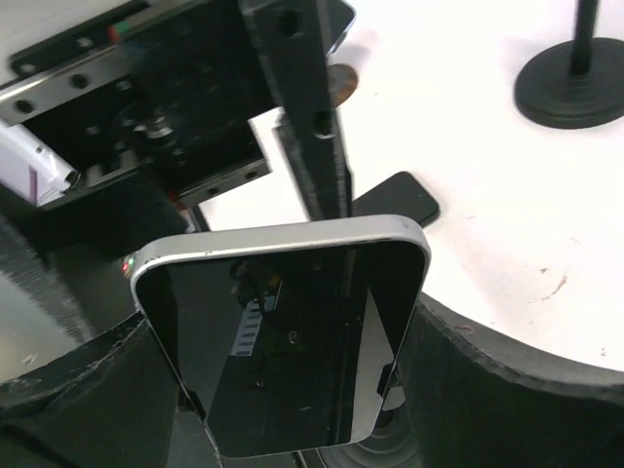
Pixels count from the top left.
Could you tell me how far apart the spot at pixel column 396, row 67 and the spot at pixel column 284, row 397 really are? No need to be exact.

530 millimeters

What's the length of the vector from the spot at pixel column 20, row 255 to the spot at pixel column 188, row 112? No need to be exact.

77 millimeters

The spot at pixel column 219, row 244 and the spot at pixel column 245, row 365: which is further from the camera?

the spot at pixel column 245, row 365

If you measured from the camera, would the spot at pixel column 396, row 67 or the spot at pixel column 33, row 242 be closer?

the spot at pixel column 33, row 242

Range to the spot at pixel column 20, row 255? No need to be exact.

140 millimeters

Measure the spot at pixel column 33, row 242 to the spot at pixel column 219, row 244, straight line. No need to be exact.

90 millimeters

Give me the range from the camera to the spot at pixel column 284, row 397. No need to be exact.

130 millimeters

